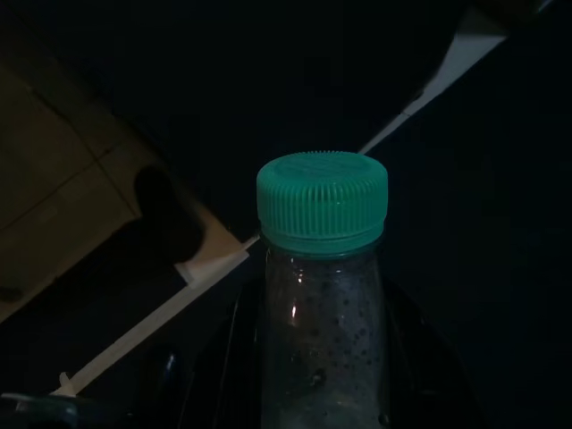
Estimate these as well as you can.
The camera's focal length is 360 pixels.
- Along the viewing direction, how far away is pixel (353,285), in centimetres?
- Roughly 7.5 cm from the viewpoint.
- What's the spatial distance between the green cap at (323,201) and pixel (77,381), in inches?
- ~30.0 in
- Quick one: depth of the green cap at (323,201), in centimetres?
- That's 6.8 cm.
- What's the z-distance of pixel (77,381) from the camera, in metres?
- The depth is 0.650 m.
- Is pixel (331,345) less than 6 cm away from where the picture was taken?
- no
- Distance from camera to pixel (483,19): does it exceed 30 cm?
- yes
